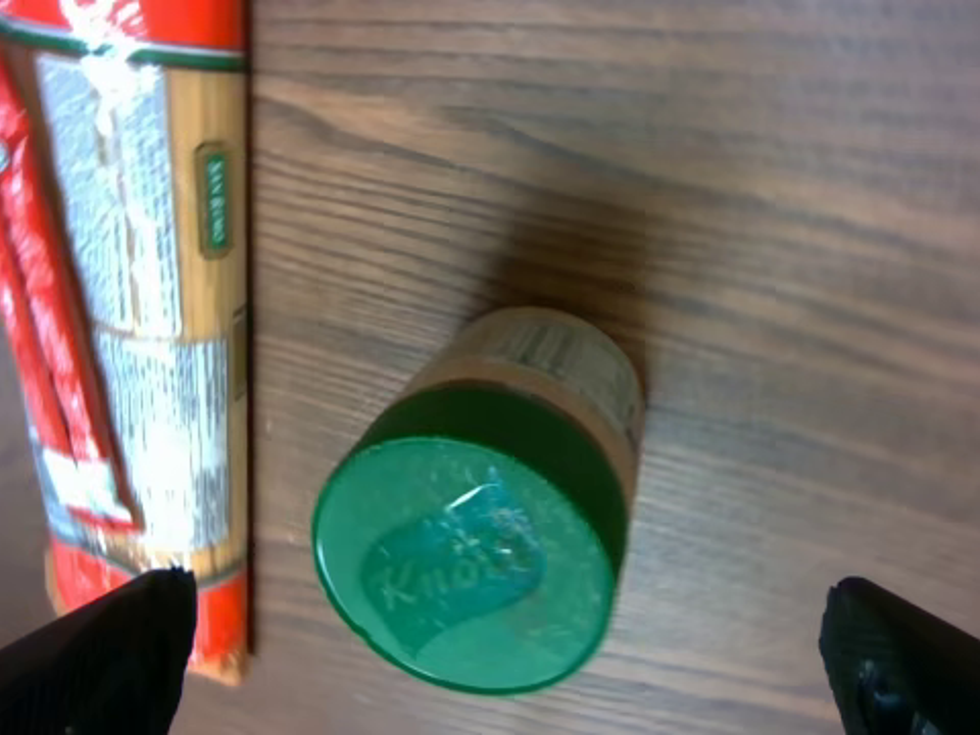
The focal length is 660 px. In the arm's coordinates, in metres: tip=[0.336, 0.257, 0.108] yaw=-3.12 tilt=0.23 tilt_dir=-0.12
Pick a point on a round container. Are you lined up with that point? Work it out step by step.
Round container: at (470, 531)
Where the gripper would land: (548, 487)
Offset right in the image ≈ -0.014 m
Offset up in the image ≈ -0.011 m
Image right, in the arm's axes = (cos(yaw), sin(yaw)) = (cos(-3.12), sin(-3.12)) = (-1.000, -0.022)
Image up, in the arm's axes = (-sin(yaw), cos(yaw)) = (0.022, -1.000)
Move = offset right * image right + offset up * image up = -0.014 * (-1.000, -0.022) + (-0.011) * (0.022, -1.000) = (0.014, 0.011) m
New position = tip + move = (0.336, 0.257) + (0.014, 0.011) = (0.350, 0.268) m
Length of the move = sqrt(0.014^2 + 0.011^2) = 0.018 m
Lined up (within 0.02 m)? 0.018 < 0.02, so yes
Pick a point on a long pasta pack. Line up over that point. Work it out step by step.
Long pasta pack: at (86, 90)
Where the gripper would land: (548, 487)
Offset right in the image ≈ -0.130 m
Offset up in the image ≈ 0.069 m
Image right, in the arm's axes = (cos(yaw), sin(yaw)) = (cos(-3.12), sin(-3.12)) = (-1.000, -0.022)
Image up, in the arm's axes = (-sin(yaw), cos(yaw)) = (0.022, -1.000)
Move = offset right * image right + offset up * image up = -0.130 * (-1.000, -0.022) + 0.069 * (0.022, -1.000) = (0.132, -0.066) m
New position = tip + move = (0.336, 0.257) + (0.132, -0.066) = (0.468, 0.191) m
Length of the move = sqrt(0.132^2 + (-0.066)^2) = 0.148 m
Lined up to begin with (within 0.02 m)? 0.148 >= 0.02, so no
